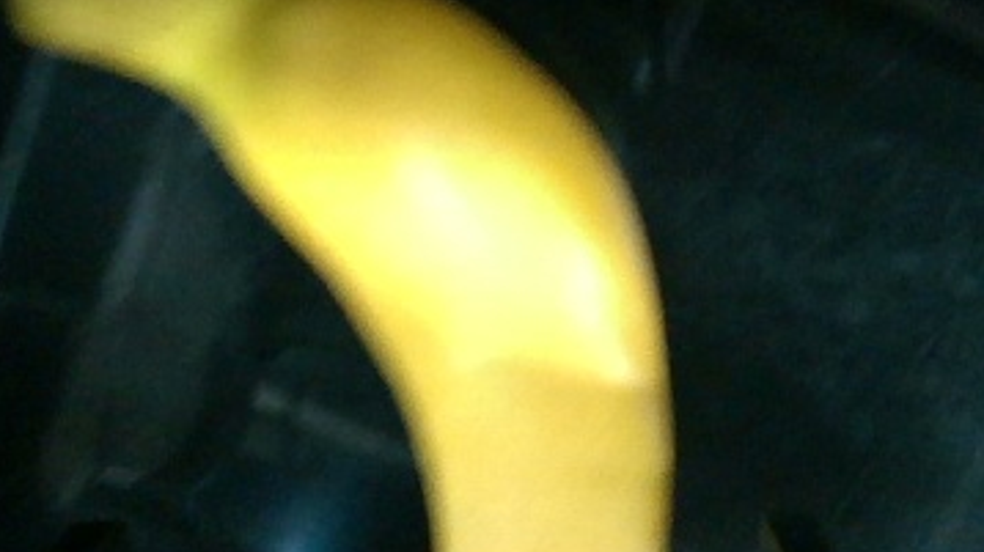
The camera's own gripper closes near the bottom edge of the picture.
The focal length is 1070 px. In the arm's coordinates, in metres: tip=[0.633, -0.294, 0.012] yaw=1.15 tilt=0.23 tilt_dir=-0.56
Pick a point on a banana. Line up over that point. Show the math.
Banana: at (452, 196)
Going straight down, the gripper lands at: (453, 540)
Error right in the image ≈ 0.005 m
Error up in the image ≈ 0.063 m
Image right, in the arm's axes = (cos(yaw), sin(yaw)) = (cos(1.15), sin(1.15)) = (0.408, 0.913)
Image up, in the arm's axes = (-sin(yaw), cos(yaw)) = (-0.913, 0.408)
Move = error right × image right + error up × image up = 0.005 × (0.408, 0.913) + 0.063 × (-0.913, 0.408) = (-0.055, 0.030) m
New position = tip + move = (0.633, -0.294) + (-0.055, 0.030) = (0.578, -0.264) m
Length of the move = √((-0.055)² + 0.030²) = 0.063 m
Lined up to begin with (within 0.02 m)? 0.063 ≥ 0.02, so no
